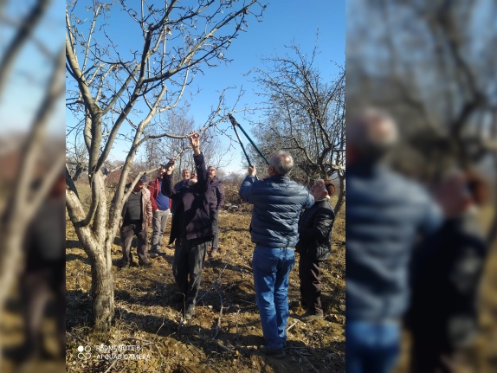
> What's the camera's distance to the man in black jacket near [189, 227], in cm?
421.6 cm.
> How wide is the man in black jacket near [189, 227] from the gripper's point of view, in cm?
Maybe 44.4 cm.
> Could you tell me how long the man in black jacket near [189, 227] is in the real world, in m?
My estimate is 2.060 m.
